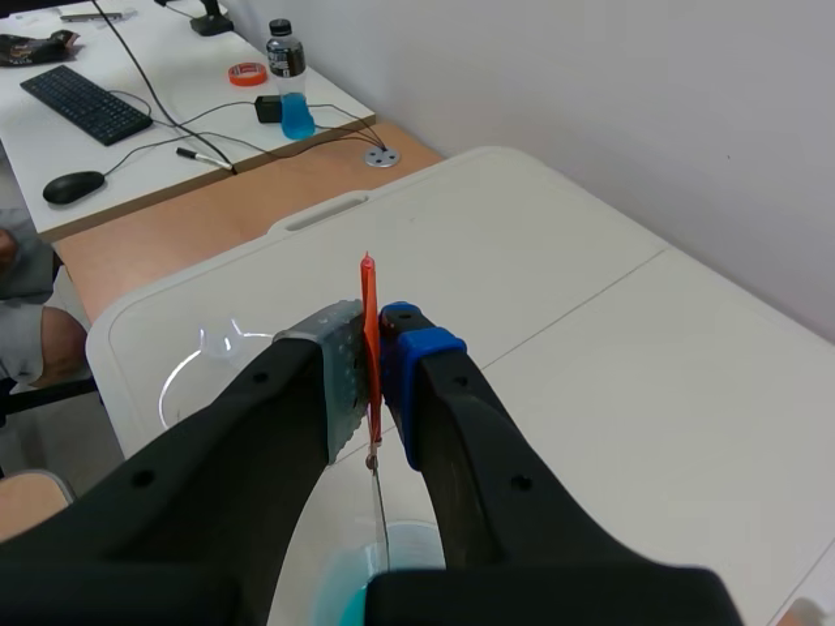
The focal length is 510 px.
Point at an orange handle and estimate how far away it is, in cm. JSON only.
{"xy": [372, 342], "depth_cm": 12.1}
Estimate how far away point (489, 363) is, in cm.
45.2
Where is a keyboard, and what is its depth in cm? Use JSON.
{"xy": [86, 106], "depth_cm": 111.7}
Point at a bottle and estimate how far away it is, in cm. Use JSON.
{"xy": [290, 86], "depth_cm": 100.4}
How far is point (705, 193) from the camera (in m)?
0.62
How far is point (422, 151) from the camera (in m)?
1.05
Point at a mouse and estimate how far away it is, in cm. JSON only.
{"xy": [72, 188], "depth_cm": 91.2}
